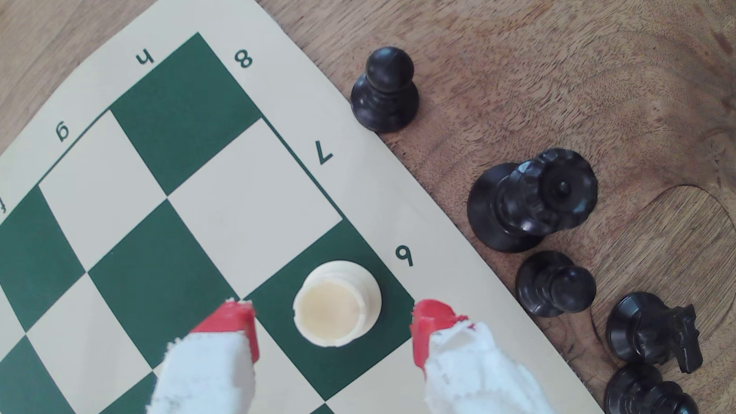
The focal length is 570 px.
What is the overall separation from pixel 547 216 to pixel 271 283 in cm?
8.1

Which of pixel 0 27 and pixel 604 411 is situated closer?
pixel 604 411

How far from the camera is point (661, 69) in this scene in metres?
0.16

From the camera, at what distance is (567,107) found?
0.515 ft

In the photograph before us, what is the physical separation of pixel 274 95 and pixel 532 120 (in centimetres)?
7.5

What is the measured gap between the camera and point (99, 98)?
0.531ft

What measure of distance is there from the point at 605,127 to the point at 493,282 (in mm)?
58

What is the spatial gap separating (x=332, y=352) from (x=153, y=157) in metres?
0.08

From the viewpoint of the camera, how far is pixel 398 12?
0.531 ft

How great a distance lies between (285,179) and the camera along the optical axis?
0.515 feet

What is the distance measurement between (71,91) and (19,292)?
71 millimetres

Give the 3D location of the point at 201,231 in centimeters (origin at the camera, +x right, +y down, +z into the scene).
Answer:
(-4.8, 0.7, 15.6)

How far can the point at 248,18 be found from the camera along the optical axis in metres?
0.16

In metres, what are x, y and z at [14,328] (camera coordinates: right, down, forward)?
(-0.123, 0.043, 0.156)

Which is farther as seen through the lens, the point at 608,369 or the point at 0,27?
the point at 0,27

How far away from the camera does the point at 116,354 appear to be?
154mm

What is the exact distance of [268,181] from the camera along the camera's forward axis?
15.7 cm

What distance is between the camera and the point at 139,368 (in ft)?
0.50

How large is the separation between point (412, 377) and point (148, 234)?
0.09 m

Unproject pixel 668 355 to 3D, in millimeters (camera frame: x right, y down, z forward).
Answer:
(80, 39, 125)
